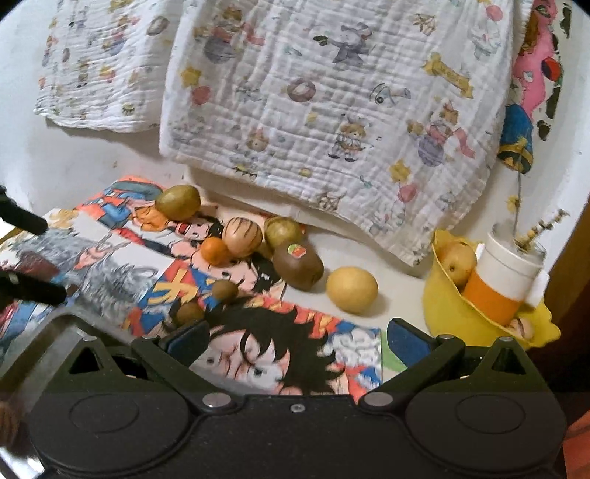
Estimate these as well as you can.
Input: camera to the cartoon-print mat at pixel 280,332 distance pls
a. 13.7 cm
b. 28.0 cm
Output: b
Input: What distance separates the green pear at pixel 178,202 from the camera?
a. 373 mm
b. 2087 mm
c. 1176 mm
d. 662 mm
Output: a
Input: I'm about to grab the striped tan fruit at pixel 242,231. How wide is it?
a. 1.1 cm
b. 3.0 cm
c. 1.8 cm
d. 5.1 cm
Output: d
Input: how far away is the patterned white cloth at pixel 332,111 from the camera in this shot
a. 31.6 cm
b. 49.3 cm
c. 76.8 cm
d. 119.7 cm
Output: a
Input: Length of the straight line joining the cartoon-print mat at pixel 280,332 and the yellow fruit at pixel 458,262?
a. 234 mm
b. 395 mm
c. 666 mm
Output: a
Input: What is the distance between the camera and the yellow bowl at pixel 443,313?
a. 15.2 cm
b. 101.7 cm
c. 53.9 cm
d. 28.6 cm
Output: d
